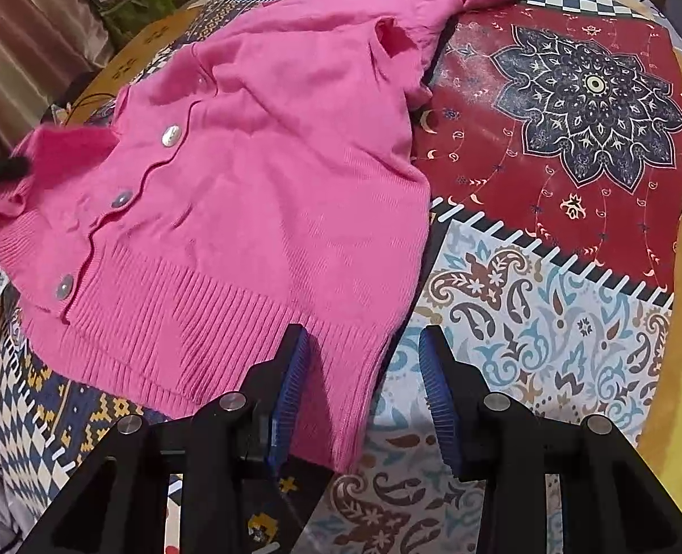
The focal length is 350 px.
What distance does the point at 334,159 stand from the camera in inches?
6.22

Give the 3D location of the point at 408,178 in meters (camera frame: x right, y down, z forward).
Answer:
(0.030, -0.044, 0.151)

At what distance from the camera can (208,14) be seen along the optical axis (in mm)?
477

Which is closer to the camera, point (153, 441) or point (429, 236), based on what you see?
point (153, 441)

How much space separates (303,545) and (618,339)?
15.3 centimetres

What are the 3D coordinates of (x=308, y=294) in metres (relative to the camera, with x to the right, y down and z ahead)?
(-0.012, 0.007, 0.132)

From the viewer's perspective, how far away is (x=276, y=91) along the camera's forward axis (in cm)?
17.2

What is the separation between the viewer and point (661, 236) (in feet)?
0.400

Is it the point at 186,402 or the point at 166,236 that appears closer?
the point at 186,402

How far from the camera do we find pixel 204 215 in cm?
15.6

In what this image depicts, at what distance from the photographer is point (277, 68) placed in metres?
0.172

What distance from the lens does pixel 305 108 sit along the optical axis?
0.168 m

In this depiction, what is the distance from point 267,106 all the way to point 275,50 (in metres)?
0.043

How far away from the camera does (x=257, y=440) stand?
0.230ft

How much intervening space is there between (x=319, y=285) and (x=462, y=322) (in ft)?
0.184

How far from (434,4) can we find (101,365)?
0.887 ft

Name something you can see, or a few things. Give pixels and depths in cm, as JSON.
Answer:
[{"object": "patterned patchwork cloth", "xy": [569, 113], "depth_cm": 14.4}, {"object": "small pink knit cardigan", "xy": [257, 194], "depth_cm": 15.6}]

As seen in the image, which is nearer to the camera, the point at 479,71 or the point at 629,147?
the point at 629,147
